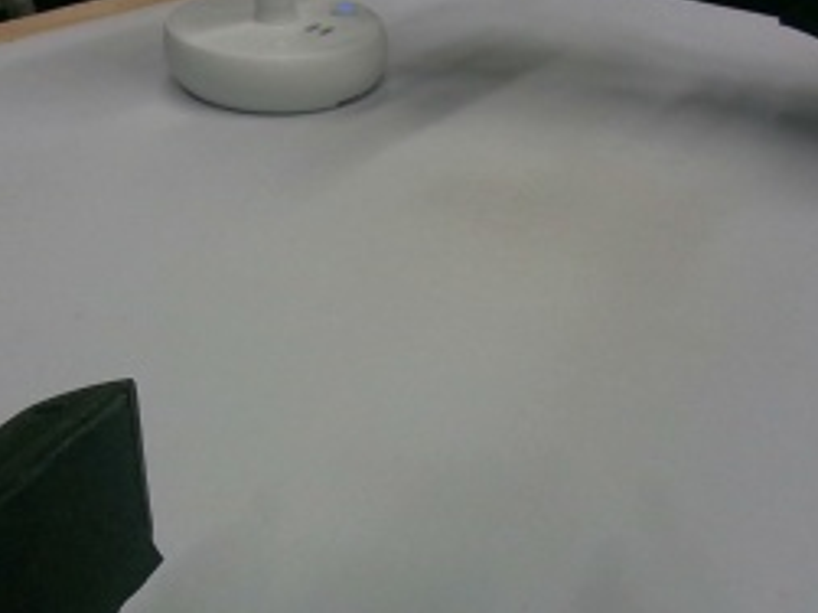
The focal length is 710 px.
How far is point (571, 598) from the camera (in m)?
0.170
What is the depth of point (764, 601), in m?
0.172
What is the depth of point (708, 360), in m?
0.237
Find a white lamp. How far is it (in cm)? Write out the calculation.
Location: (272, 50)
Edge pixels: (167, 52), (386, 52)
Apparent size = 386 - 167 = 219 px
Physical size ≈ 11.0 cm
Depth = focal length * physical size / apparent size = 710 * 11.0 / 219 = 35.7 cm
